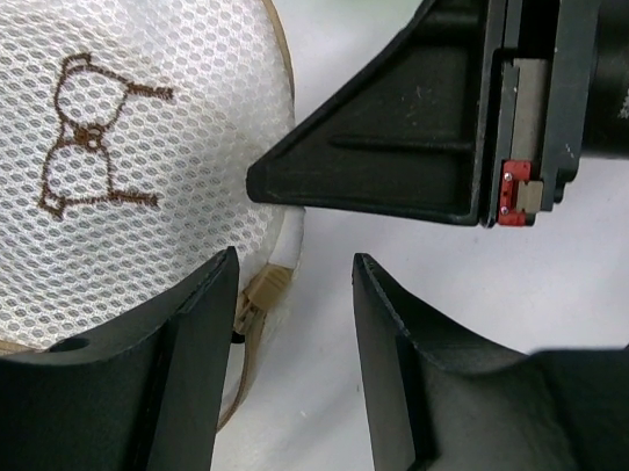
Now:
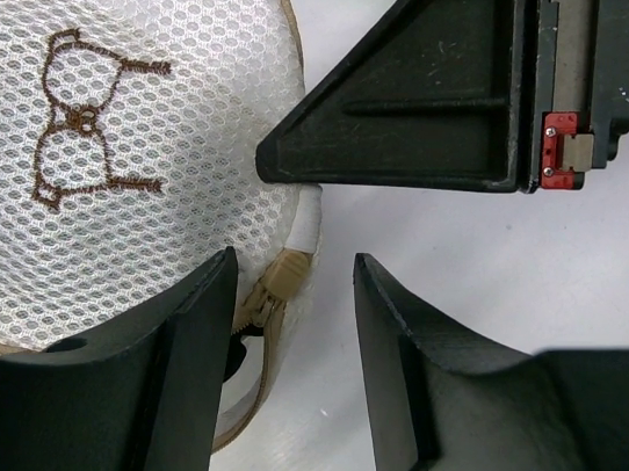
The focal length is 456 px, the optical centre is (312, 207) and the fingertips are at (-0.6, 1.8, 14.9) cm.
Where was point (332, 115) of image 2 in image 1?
[318, 145]
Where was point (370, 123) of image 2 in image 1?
[352, 155]
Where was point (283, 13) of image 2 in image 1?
[279, 49]
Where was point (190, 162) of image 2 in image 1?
[186, 181]
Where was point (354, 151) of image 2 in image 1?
[337, 179]
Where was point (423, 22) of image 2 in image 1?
[404, 70]
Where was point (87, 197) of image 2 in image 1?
[89, 208]
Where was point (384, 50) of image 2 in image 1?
[368, 91]
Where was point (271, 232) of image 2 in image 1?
[257, 247]
